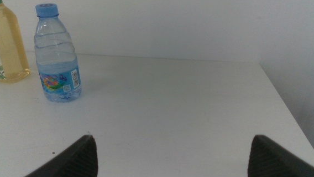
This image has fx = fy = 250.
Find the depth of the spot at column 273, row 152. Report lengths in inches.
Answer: 3.8 inches
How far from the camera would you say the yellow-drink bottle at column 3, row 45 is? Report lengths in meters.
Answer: 0.464 meters
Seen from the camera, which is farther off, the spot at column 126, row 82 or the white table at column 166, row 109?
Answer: The spot at column 126, row 82
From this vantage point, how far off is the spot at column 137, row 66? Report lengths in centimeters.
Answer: 59.0 centimeters
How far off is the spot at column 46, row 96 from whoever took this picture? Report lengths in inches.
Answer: 18.2 inches
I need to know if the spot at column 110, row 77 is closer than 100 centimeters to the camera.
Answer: Yes
